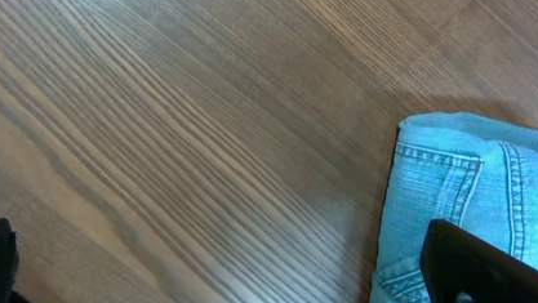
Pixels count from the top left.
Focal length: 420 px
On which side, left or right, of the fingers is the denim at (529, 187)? right
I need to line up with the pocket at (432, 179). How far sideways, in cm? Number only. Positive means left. -16.5
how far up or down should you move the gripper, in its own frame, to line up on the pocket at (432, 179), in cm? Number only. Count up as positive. -13.3
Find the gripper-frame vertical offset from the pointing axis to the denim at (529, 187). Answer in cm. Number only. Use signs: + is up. -13.1
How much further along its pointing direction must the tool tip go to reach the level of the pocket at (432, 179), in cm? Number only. 19.2
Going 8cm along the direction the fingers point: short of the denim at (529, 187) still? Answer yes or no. Yes
